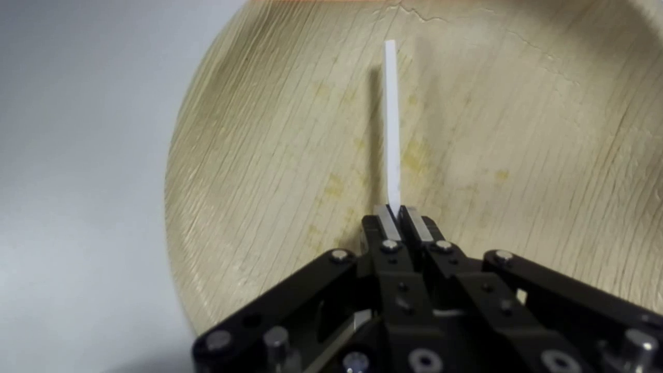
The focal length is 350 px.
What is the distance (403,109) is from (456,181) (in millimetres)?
46

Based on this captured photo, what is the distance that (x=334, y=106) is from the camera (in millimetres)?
181

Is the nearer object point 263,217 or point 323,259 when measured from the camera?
point 323,259

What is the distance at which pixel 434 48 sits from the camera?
0.176 m

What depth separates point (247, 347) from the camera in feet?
0.261

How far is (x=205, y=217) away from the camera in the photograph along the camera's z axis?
0.589 feet

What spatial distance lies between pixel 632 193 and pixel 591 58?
6.9cm

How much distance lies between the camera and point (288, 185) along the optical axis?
7.25 inches

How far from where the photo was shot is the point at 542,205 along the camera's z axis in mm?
179

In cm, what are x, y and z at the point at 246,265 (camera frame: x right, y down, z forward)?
(-4.1, 4.1, 18.1)

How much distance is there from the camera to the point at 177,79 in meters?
0.186

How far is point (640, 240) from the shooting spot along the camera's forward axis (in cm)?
17.3

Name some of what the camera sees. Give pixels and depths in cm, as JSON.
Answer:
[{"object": "round tan plate", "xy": [248, 171], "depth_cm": 18.3}, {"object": "white spoon", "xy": [391, 119], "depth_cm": 17.3}]

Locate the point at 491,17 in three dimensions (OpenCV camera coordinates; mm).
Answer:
(79, -81, 170)

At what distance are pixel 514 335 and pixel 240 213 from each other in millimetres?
137

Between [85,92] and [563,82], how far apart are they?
0.243 meters

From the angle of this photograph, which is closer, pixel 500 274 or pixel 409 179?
pixel 500 274

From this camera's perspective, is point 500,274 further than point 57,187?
No
